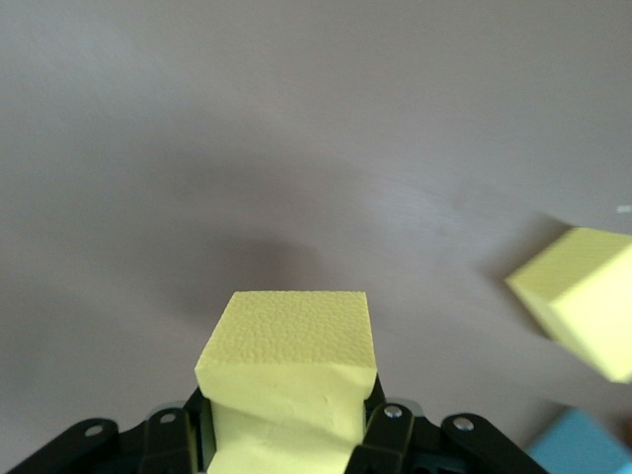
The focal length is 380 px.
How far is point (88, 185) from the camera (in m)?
0.28
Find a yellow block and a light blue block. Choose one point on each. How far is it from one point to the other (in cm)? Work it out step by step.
Yellow block: at (286, 370), depth: about 12.0 cm
Light blue block: at (576, 446), depth: about 25.8 cm
Difference across the image: about 21.1 cm
Depth difference = 25.8 - 12.0 = 13.8 cm
Straight-line distance = sqrt(difference across the image^2 + depth difference^2) = sqrt(21.1^2 + 13.8^2) = 25.2 cm
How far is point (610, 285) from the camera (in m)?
0.21
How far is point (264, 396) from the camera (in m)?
0.12
